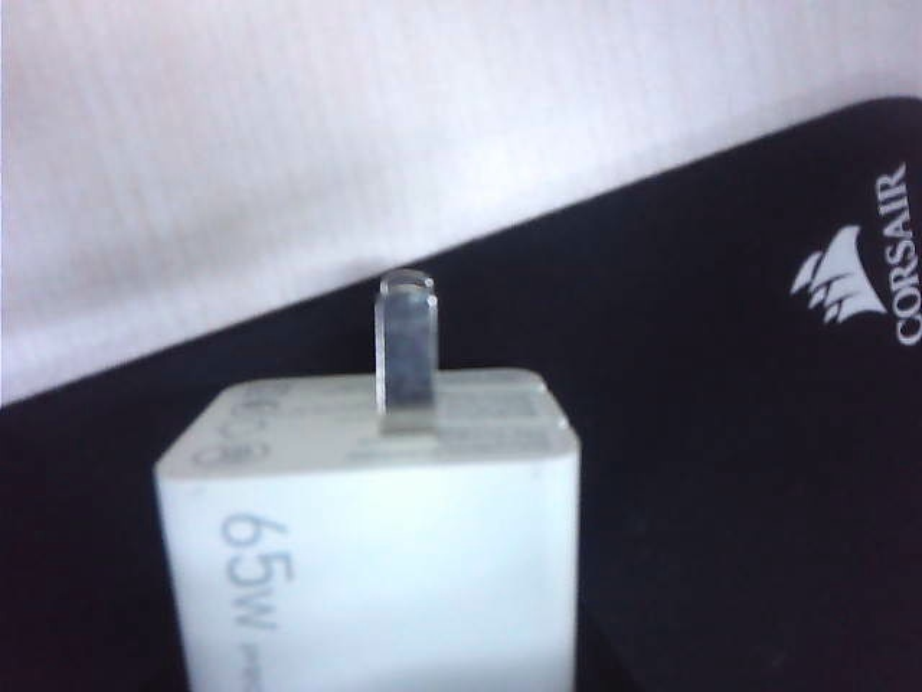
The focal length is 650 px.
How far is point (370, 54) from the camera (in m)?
0.099
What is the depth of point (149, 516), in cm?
10.8
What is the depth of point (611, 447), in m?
0.121
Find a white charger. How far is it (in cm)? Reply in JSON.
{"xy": [360, 544], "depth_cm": 7.6}
